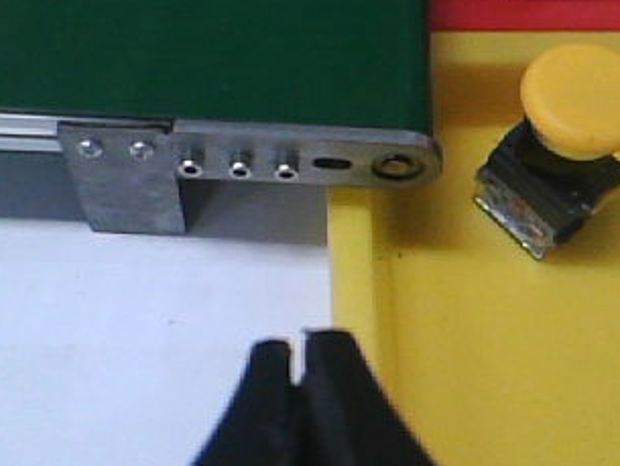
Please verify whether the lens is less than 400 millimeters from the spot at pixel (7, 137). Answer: yes
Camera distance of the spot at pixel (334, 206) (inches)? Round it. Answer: About 13 inches from the camera.
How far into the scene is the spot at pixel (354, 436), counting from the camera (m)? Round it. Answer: It's about 0.09 meters away.
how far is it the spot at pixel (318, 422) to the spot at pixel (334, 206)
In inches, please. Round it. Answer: About 9 inches, straight-line.
